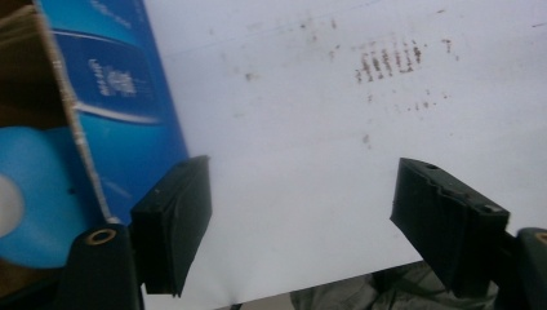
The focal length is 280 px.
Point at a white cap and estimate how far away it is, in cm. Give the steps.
Location: (12, 203)
Opposite edges: (12, 181), (12, 230)
Apparent size = 230 − 181 = 49 px
Real size ≈ 2.4 cm
Depth = focal length × real size ÷ apparent size = 280 × 2.4 ÷ 49 = 13.7 cm
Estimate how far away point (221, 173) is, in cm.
31.2
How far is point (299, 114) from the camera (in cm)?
30.3
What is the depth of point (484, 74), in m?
0.301
